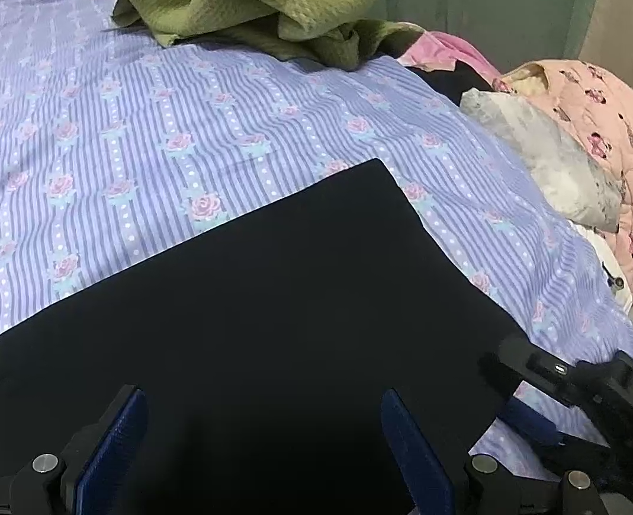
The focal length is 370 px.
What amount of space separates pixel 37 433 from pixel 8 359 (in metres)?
0.05

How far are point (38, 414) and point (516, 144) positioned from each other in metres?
0.53

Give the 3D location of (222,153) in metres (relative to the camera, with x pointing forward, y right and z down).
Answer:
(0.268, -0.070, -0.081)

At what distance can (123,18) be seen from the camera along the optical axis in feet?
1.51

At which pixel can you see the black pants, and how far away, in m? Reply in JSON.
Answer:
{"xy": [244, 331], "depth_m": 0.191}

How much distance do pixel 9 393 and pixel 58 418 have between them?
0.134 ft

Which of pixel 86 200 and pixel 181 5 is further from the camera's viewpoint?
pixel 181 5

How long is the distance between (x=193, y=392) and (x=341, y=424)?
0.08 metres

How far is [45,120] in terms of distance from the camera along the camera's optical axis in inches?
11.06

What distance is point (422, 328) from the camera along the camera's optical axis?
0.21 metres

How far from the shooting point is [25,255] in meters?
0.20

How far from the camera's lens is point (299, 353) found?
19.0 centimetres

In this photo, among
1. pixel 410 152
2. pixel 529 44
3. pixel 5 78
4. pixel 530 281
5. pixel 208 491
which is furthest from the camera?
pixel 529 44

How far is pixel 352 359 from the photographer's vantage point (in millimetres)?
194

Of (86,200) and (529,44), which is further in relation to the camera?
(529,44)

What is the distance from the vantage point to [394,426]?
0.10m

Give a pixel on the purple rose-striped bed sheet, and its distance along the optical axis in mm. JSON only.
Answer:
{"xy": [43, 141], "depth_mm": 262}

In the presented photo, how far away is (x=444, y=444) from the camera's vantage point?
7.9 cm

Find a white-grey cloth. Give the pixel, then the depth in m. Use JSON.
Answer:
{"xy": [548, 159], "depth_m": 0.387}

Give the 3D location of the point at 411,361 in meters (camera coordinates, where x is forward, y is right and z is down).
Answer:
(0.199, 0.055, 0.058)

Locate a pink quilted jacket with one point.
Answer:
(625, 147)
